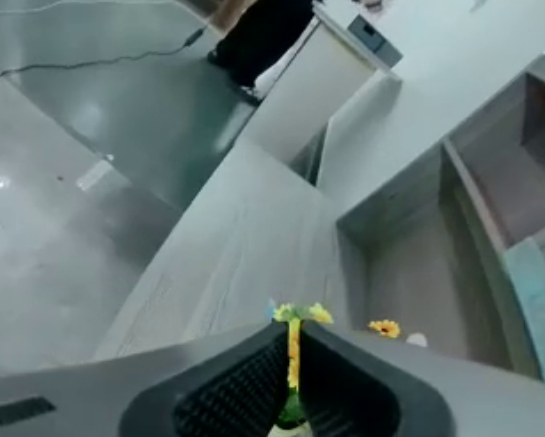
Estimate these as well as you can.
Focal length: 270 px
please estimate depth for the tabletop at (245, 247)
Around 477mm.

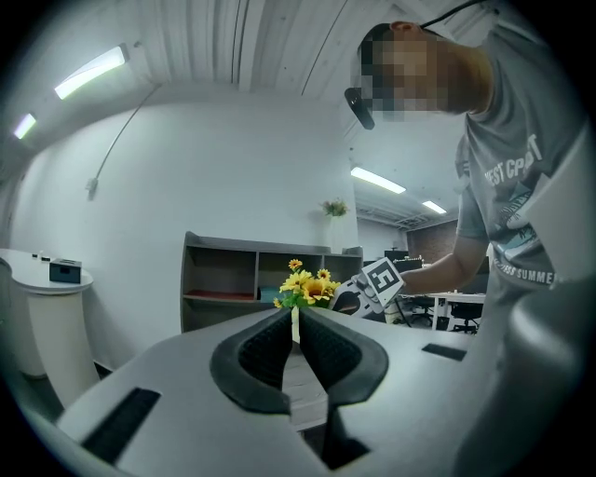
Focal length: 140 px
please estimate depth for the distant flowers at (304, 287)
Around 313mm.

